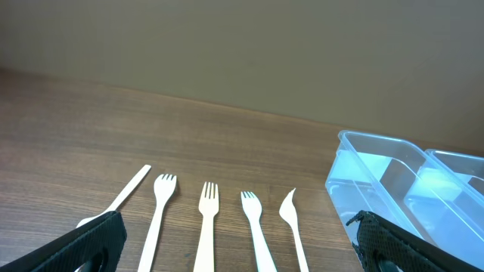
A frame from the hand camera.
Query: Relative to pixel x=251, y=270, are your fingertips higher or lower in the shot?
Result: higher
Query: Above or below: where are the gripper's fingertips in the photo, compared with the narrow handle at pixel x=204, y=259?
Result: above
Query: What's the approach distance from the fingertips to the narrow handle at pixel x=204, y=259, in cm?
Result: 10.4 centimeters
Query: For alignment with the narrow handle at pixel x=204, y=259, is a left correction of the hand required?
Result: yep
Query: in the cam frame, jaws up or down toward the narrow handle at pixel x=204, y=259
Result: down
